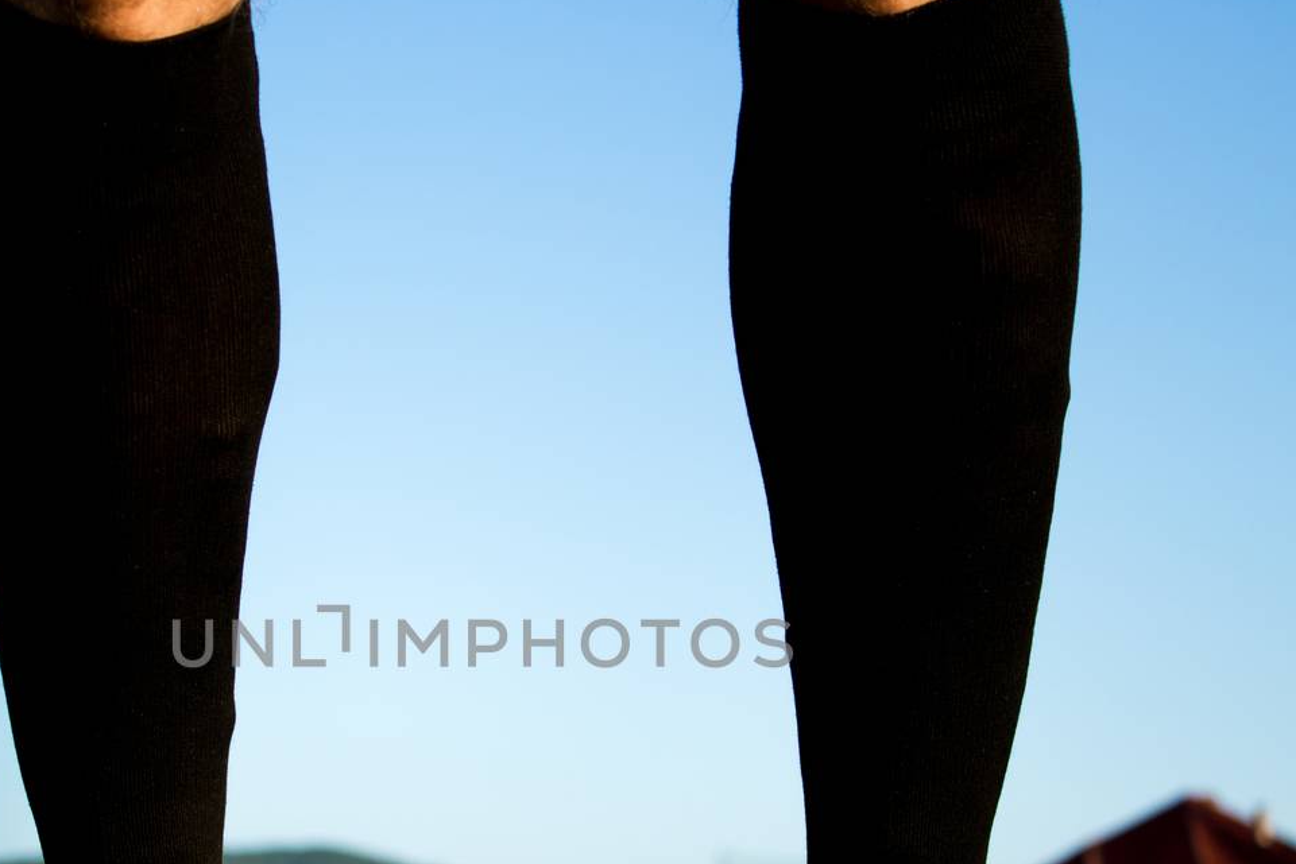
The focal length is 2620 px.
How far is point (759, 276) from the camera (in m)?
0.98
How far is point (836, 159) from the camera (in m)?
0.95
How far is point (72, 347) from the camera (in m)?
0.94
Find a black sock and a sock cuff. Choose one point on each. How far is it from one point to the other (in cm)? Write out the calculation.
Black sock: at (105, 457), depth ≈ 93.8 cm
Sock cuff: at (912, 43), depth ≈ 94.4 cm
Offset in the image plane ≈ 32.7 cm
Depth offset = 94.4 - 93.8 = 0.6 cm
Total distance = √(offset in the image plane² + depth offset²) = √(32.7² + 0.6²) = 32.7 cm
